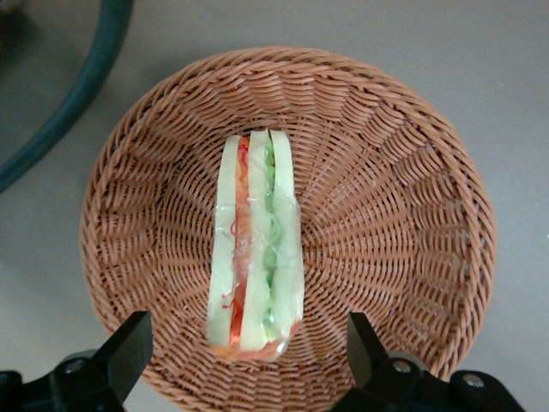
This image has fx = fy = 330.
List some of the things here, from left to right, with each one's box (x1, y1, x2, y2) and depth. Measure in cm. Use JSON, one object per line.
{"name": "brown wicker basket", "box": [81, 47, 495, 411], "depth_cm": 25.7}
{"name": "wrapped sandwich", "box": [207, 130, 304, 360], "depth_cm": 16.7}

